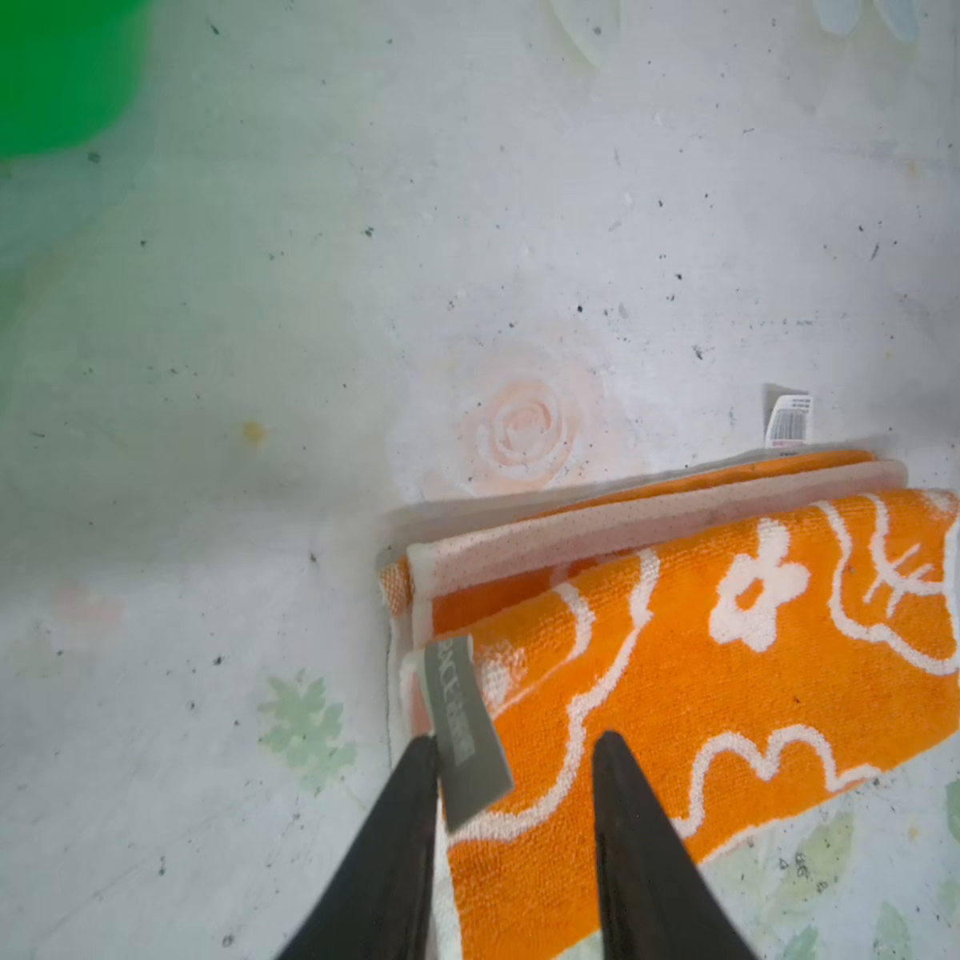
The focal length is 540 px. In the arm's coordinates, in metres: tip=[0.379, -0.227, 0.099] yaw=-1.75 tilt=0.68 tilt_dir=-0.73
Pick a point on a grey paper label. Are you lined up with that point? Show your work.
Grey paper label: pixel (476, 771)
Where the gripper would land if it went straight down: (412, 664)
Error right in the image ~ -0.009 m, after correcting for the viewing angle (in raw pixels, the point is right of the landing spot)
Error up in the image ~ 0.004 m
Image right, in the arm's axes = (cos(yaw), sin(yaw)) = (cos(-1.75), sin(-1.75)) = (-0.178, -0.984)
Image up, in the arm's axes = (-sin(yaw), cos(yaw)) = (0.984, -0.178)
Move = error right * image right + error up * image up = -0.009 * (-0.178, -0.984) + 0.004 * (0.984, -0.178) = (0.006, 0.008) m
Goal = tip + move = (0.379, -0.227) + (0.006, 0.008) = (0.385, -0.219) m
Distance to move = sqrt(0.006**2 + 0.008**2) = 0.010 m
Lined up (within 0.02 m)? 0.010 < 0.02, so yes
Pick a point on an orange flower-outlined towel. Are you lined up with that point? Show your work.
Orange flower-outlined towel: pixel (758, 645)
Where the gripper would land if it went straight down: (412, 664)
Error right in the image ~ 0.134 m
Error up in the image ~ -0.004 m
Image right, in the arm's axes = (cos(yaw), sin(yaw)) = (cos(-1.75), sin(-1.75)) = (-0.178, -0.984)
Image up, in the arm's axes = (-sin(yaw), cos(yaw)) = (0.984, -0.178)
Move = error right * image right + error up * image up = 0.134 * (-0.178, -0.984) + (-0.004) * (0.984, -0.178) = (-0.028, -0.131) m
Goal = tip + move = (0.379, -0.227) + (-0.028, -0.131) = (0.351, -0.358) m
Distance to move = sqrt((-0.028)**2 + (-0.131)**2) = 0.134 m
Lined up (within 0.02 m)? 0.134 >= 0.02, so no
